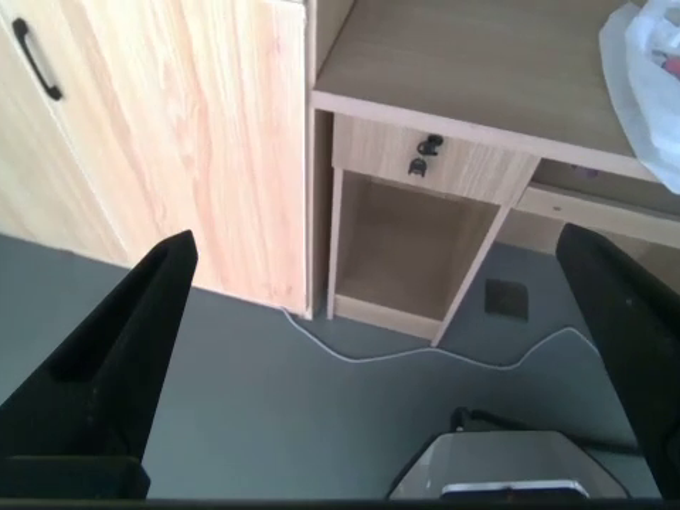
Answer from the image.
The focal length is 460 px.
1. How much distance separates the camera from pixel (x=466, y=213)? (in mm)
~1078 mm
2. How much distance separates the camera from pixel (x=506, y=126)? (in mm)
~615 mm
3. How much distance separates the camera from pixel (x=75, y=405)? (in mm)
~77 mm
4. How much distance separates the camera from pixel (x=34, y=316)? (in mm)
~1176 mm
